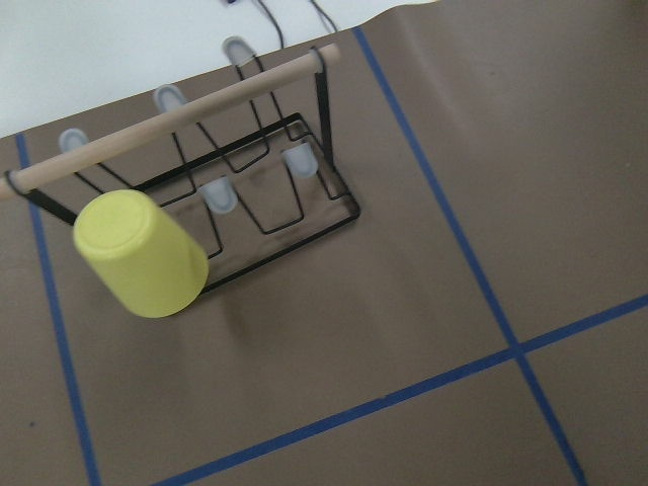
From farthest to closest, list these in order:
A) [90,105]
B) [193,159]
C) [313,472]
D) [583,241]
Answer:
[90,105]
[193,159]
[583,241]
[313,472]

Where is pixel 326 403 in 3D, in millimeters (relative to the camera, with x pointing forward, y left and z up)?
(433, -2, -146)

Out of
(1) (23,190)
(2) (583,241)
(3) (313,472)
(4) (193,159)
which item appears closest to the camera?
(1) (23,190)

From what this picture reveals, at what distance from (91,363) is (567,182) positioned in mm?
504

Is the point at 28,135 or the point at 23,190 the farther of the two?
the point at 28,135

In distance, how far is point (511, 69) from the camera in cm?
51.5

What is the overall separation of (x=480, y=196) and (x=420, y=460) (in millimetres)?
258

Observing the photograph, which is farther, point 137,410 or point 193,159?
point 193,159

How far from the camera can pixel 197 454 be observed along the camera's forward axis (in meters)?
0.427

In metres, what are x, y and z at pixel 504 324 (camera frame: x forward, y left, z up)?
(0.444, -0.171, -0.075)

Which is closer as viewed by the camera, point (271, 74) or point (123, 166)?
point (271, 74)

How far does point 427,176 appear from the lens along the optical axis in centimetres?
48.6

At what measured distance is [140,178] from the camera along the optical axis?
50.3 centimetres

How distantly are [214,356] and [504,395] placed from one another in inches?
10.69

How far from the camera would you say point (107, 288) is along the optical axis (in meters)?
0.471

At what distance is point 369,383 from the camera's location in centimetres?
43.6

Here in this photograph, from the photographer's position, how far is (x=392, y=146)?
0.497 meters

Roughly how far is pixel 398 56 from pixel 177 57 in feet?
1.063

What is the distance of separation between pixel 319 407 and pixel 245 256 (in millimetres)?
161

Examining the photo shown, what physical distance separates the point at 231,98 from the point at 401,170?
0.224 metres

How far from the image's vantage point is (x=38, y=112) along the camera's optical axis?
2.126 feet

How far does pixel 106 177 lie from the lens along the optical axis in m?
0.505

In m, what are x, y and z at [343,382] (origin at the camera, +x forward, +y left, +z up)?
(0.437, -0.018, -0.128)
